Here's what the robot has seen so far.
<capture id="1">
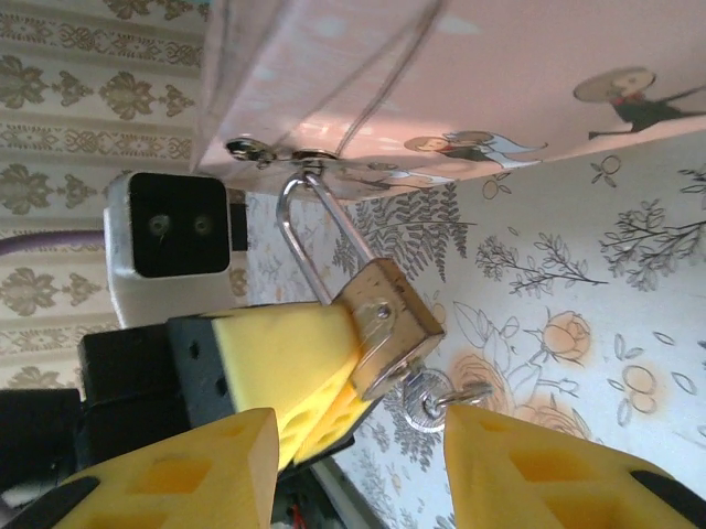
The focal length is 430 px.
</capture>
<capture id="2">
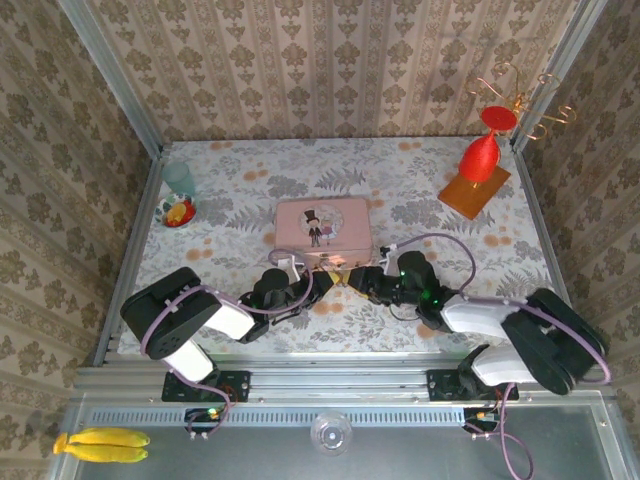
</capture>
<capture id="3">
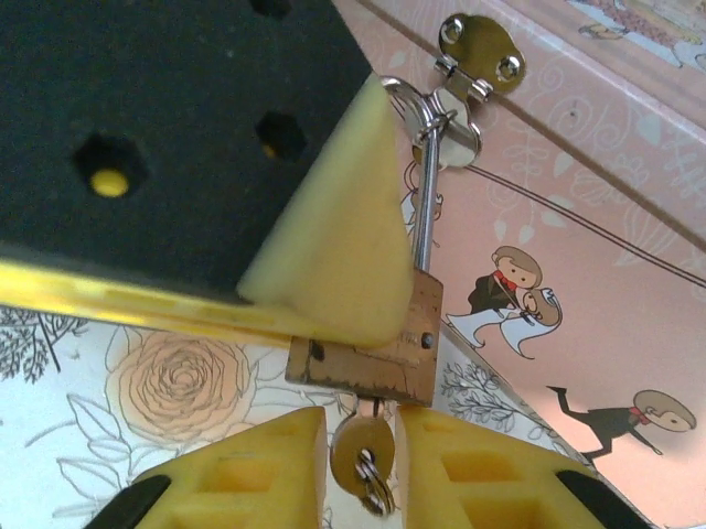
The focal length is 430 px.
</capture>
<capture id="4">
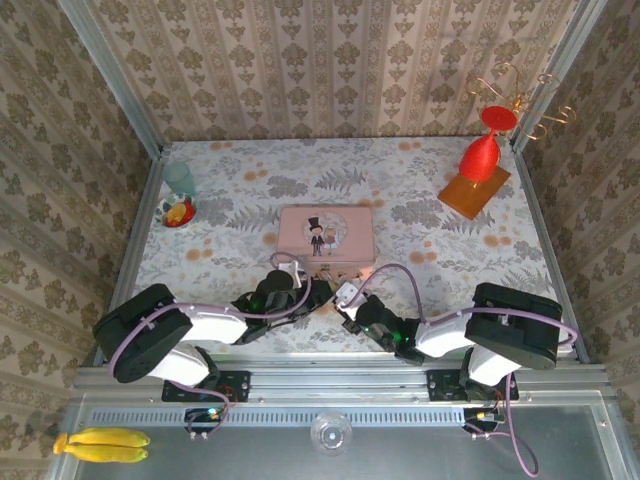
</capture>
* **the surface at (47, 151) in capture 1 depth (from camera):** 58.8 centimetres.
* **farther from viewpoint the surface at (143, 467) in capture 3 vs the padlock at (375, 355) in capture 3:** The surface at (143, 467) in capture 3.
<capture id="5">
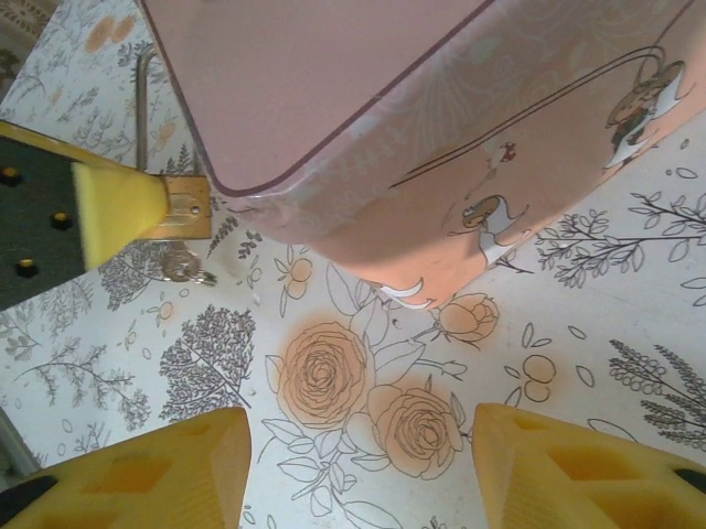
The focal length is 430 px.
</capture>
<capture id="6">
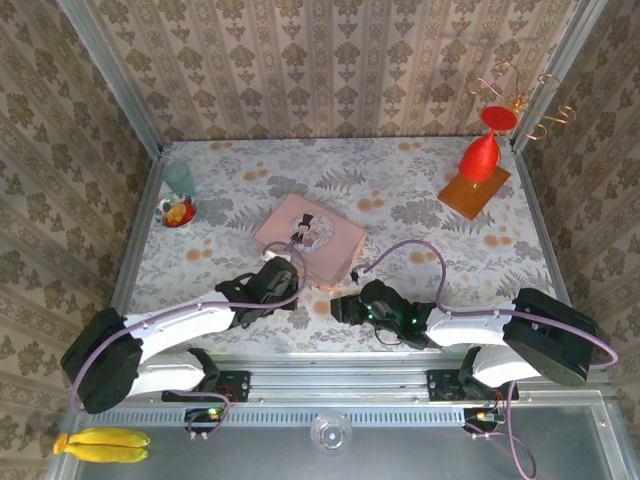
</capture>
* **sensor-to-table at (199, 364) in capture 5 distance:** 19.0 centimetres.
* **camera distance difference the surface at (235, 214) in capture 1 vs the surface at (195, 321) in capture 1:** 7.3 centimetres.
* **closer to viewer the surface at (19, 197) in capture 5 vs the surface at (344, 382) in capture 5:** The surface at (19, 197) in capture 5.
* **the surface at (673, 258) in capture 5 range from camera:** 11.7 centimetres.
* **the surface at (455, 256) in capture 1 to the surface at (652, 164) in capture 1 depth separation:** 8.1 centimetres.
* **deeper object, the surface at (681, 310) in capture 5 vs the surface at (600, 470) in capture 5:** The surface at (681, 310) in capture 5.
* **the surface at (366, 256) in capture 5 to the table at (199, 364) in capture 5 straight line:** 12.5 centimetres.
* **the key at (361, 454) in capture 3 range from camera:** 7.8 centimetres.
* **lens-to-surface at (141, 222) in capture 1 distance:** 16.2 centimetres.
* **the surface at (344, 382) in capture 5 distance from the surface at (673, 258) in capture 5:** 10.7 centimetres.
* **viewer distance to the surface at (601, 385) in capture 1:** 13.5 centimetres.
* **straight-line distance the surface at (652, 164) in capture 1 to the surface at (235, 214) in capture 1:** 16.0 centimetres.
